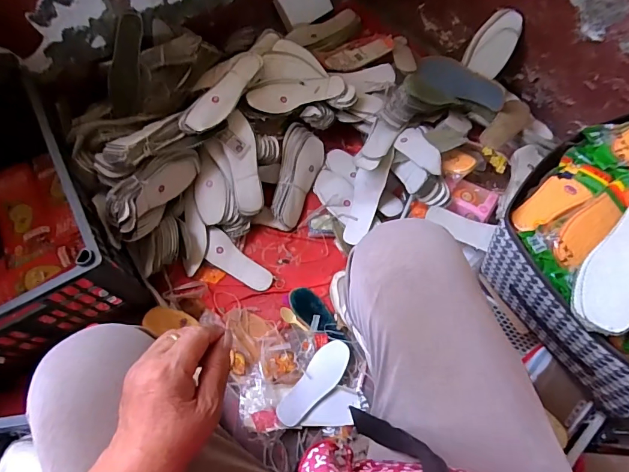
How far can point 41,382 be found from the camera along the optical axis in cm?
34.4

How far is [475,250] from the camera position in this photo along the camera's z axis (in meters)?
0.767

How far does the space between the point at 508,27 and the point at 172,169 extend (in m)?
0.804

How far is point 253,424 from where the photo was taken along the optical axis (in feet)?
2.391

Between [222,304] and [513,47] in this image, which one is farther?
[513,47]

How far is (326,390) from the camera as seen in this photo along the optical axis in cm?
75.2

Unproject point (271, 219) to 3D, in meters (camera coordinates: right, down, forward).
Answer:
(-0.097, -0.037, 0.920)

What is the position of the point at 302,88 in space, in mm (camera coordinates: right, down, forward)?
(-27, -336, 926)

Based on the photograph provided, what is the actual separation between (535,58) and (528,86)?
0.224 ft

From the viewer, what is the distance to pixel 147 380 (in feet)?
0.940

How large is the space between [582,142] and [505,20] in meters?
0.427

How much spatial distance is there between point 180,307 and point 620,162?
31.69 inches

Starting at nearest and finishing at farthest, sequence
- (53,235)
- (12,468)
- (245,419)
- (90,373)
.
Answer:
(90,373), (12,468), (245,419), (53,235)

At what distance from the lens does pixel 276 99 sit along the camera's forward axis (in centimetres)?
90.9

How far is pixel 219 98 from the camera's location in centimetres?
83.6

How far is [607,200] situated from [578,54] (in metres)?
0.441

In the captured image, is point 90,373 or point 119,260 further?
point 119,260

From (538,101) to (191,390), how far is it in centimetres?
105.4

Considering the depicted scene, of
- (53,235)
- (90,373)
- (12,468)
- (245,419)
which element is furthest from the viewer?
(53,235)

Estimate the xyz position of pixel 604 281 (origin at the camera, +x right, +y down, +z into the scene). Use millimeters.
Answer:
(349, 55, 489)

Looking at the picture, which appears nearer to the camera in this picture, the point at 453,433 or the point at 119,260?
the point at 453,433

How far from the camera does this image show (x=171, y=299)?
0.840 meters

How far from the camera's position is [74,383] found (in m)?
0.336
